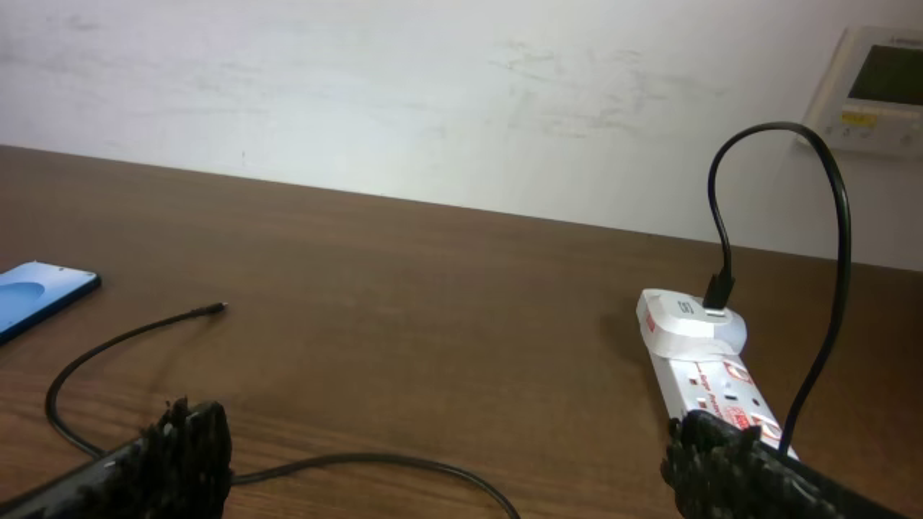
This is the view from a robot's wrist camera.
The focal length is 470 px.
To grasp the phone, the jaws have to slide left.
